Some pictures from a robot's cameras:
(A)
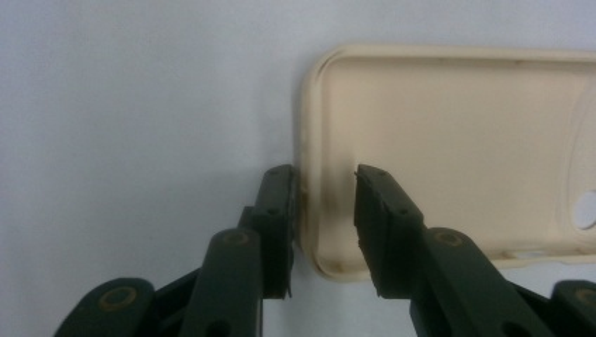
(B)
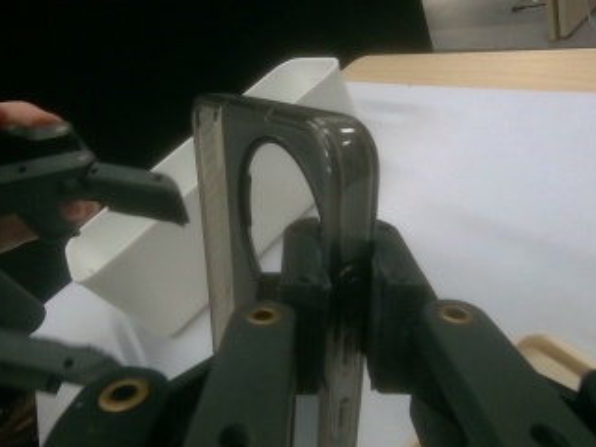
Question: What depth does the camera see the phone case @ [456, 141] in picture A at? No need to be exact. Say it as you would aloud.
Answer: twelve centimetres

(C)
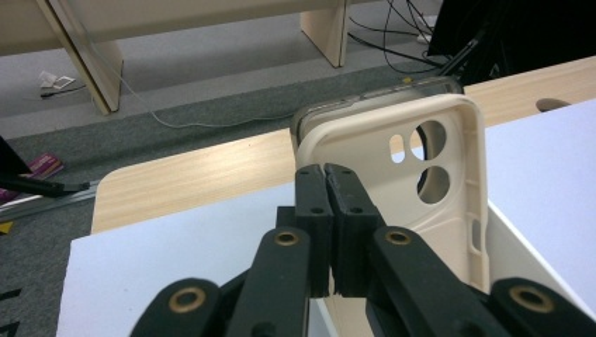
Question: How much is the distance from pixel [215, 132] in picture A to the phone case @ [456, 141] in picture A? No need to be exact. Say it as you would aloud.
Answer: nine centimetres

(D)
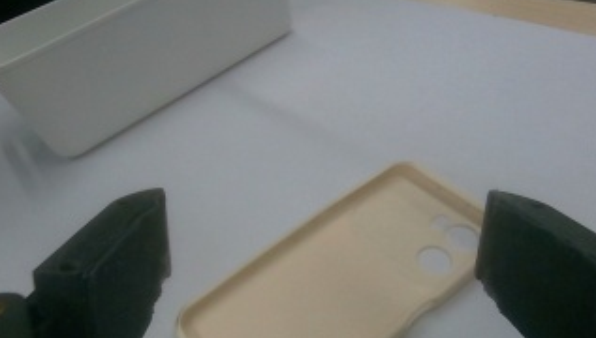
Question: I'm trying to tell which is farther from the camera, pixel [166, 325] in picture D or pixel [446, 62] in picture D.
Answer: pixel [446, 62] in picture D

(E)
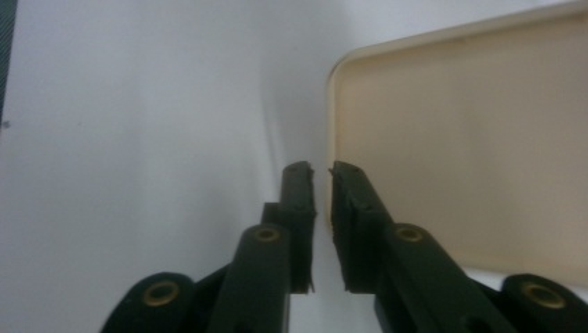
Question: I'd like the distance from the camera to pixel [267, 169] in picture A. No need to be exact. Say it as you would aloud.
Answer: eleven centimetres

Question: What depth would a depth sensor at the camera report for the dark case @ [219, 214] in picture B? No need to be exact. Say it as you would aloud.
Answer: thirteen centimetres

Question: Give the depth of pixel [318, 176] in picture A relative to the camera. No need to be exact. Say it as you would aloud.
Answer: eleven centimetres

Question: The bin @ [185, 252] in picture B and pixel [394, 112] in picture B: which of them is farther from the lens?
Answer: pixel [394, 112] in picture B

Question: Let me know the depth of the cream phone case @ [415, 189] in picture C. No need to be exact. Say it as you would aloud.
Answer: fourteen centimetres

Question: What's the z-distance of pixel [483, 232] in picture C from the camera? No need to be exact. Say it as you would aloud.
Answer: fourteen centimetres

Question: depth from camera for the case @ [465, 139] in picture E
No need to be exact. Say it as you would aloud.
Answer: eleven centimetres

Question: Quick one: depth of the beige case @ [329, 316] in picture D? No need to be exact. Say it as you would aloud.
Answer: twenty centimetres

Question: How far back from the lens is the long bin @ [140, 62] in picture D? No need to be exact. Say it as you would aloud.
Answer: thirty-four centimetres

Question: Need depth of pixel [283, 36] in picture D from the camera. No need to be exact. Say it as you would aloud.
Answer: forty-three centimetres

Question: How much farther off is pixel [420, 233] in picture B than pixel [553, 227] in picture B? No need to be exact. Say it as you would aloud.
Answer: five centimetres

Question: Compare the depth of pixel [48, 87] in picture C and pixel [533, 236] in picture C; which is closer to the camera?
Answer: pixel [533, 236] in picture C

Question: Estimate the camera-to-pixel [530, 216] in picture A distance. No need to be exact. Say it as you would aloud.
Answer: thirteen centimetres

